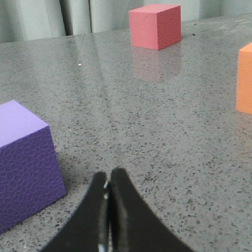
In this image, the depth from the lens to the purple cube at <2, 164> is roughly 0.189 m.
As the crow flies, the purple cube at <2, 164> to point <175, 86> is 0.243 m.
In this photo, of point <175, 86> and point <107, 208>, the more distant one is point <175, 86>.
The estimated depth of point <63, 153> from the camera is 0.278 m.
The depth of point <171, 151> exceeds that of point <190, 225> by 0.066 m.
